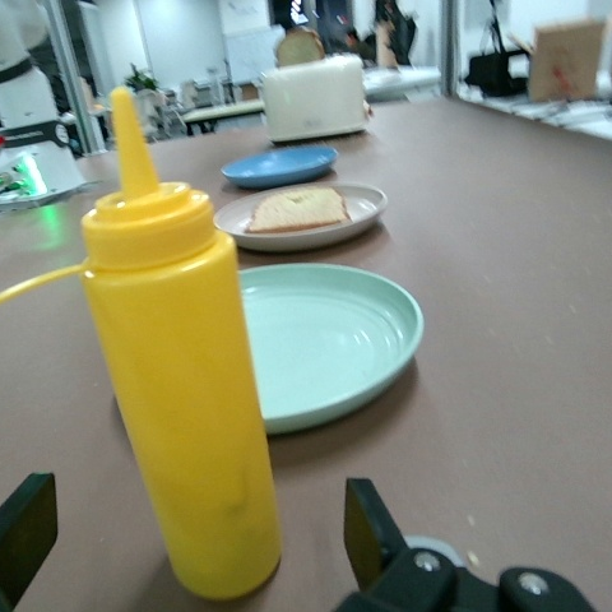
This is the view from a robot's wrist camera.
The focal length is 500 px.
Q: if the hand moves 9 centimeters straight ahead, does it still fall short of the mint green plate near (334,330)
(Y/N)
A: Y
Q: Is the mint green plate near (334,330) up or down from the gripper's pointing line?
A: up
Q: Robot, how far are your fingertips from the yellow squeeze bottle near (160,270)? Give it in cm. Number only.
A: 7.9
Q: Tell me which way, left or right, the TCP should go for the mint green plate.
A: right
